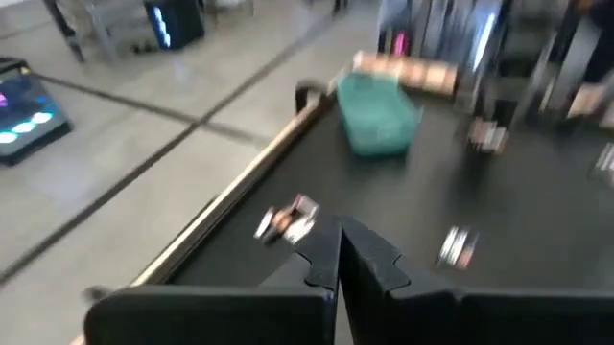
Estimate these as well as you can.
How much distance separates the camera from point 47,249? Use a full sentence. The camera's distance to point 47,249 comes out to 150 cm.
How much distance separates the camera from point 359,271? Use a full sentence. The camera's distance to point 359,271 comes out to 8 cm.
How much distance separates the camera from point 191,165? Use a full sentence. The camera's distance to point 191,165 comes out to 191 cm.
